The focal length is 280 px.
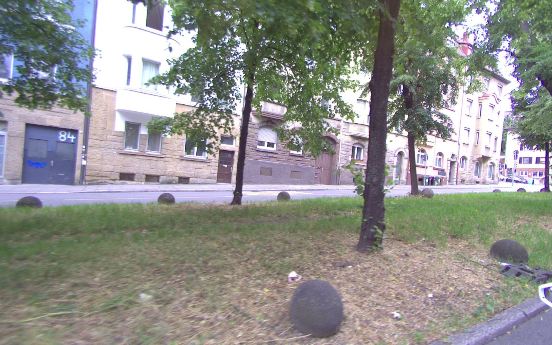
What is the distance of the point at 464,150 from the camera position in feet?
110

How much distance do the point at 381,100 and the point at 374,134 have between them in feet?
1.71

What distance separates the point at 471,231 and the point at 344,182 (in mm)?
17371

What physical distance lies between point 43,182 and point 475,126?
41171 millimetres

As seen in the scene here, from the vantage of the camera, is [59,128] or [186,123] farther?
[59,128]

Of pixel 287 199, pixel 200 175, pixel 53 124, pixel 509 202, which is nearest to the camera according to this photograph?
pixel 287 199

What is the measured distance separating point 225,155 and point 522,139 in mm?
22698

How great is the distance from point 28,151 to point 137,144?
4.80 meters

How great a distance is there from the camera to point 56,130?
46.8ft

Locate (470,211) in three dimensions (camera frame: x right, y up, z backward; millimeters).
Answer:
(5537, -1009, -8159)

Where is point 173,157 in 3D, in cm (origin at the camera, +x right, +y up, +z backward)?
(-626, 96, -1699)

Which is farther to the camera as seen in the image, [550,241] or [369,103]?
[550,241]

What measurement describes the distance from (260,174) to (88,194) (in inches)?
428

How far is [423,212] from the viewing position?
23.6 feet

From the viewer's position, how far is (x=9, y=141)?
13.3 m

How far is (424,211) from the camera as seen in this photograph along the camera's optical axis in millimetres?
7577

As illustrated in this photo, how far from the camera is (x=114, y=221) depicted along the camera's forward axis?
4.99 m

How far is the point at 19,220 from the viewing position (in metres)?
4.59

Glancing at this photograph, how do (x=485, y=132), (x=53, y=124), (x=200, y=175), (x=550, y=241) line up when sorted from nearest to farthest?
1. (x=550, y=241)
2. (x=53, y=124)
3. (x=200, y=175)
4. (x=485, y=132)

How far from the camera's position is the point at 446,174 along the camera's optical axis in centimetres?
3201

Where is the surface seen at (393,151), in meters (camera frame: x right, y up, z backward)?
(10.99, 2.09, -26.98)

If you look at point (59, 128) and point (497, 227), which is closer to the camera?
point (497, 227)

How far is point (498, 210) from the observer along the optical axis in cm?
845
